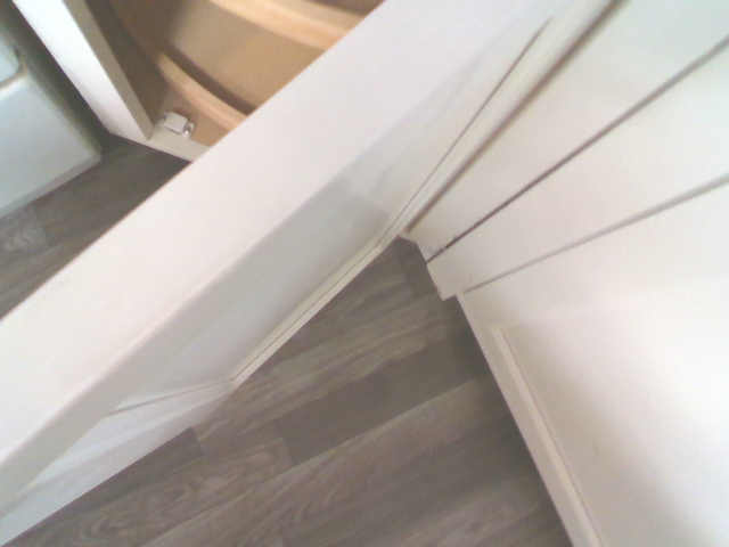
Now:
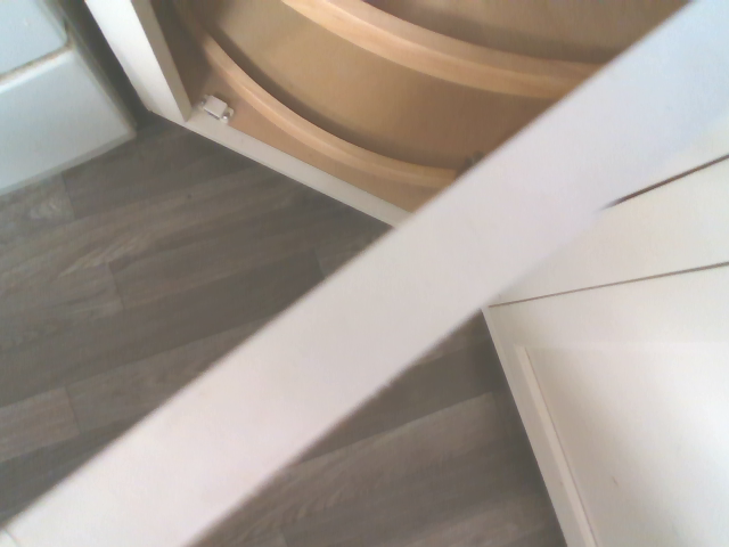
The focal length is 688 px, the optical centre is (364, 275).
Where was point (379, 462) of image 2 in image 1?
[371, 457]
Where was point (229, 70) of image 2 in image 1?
[184, 84]
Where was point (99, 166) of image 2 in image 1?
[68, 193]
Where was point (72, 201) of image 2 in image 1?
[44, 229]
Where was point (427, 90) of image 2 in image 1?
hidden
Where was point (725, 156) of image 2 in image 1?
[642, 105]
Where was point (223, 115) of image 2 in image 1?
[184, 130]
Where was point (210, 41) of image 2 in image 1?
[163, 58]
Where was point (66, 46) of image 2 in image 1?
[19, 73]
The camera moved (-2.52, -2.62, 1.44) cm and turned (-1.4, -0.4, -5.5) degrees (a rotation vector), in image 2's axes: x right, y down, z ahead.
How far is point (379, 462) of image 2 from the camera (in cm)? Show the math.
Same point in image 1: (371, 457)
Lens distortion: small
With the camera's turn undone = (371, 457) rotated by (1.4, 0.4, 5.5) degrees = (359, 439)
Shift in y = 439 - 462 = -23 px
Pixels from centre = 439 - 275 = 164 px
Depth = (focal length * move down - pixels from centre * move ahead) / shift = (688 * (-2.62) - 164 * 1.44) / (-23) = (-1802.56 - 236.16) / (-23) = -2038.72 / (-23) = 88.6 cm
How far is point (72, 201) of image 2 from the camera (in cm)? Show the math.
Same point in image 1: (44, 229)
Lens distortion: small
With the camera's turn undone = (44, 229) rotated by (1.4, 0.4, 5.5) degrees = (56, 182)
Shift in y = 182 - 201 = -19 px
Pixels from centre = 182 - 275 = -93 px
Depth = (focal length * move down - pixels from centre * move ahead) / shift = (688 * (-2.62) - (-93) * 1.44) / (-19) = (-1802.56 - (-133.92)) / (-19) = -1668.64 / (-19) = 87.8 cm
